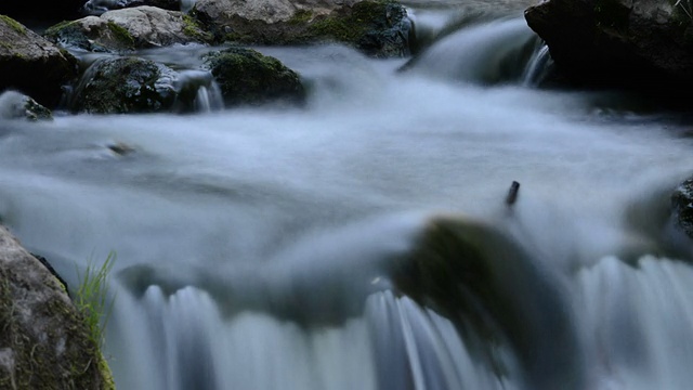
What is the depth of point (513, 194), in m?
4.602
